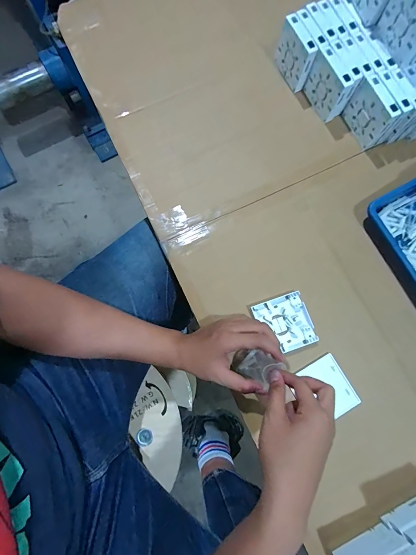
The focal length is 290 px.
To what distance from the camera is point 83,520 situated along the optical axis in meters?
0.343

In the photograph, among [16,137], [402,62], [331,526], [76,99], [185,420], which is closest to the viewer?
[331,526]

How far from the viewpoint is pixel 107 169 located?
1.349 metres

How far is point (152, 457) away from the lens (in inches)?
20.03

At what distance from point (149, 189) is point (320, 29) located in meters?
0.405

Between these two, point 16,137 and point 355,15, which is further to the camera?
point 16,137

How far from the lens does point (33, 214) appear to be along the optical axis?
4.226ft

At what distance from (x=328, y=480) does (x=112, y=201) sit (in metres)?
1.283

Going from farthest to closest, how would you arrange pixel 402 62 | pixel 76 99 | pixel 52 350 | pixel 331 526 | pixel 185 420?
pixel 76 99 > pixel 185 420 > pixel 402 62 > pixel 331 526 > pixel 52 350

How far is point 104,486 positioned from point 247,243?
40.9cm

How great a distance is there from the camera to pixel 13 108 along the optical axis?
1.224m

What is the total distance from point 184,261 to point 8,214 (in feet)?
3.960

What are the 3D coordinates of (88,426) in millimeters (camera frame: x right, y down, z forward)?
(-159, 198, 385)

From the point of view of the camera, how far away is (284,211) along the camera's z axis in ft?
1.705

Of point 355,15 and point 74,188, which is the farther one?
point 74,188

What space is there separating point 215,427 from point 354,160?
69.2 cm

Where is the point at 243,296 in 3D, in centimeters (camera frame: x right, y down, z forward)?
(6.1, 3.3, 49.0)

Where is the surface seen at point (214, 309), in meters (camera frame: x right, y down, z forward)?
(0.010, 0.054, 0.485)

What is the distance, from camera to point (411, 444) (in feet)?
1.455

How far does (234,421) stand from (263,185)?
684 mm

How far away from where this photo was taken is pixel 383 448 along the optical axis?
1.447ft

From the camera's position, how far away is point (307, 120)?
0.570 metres
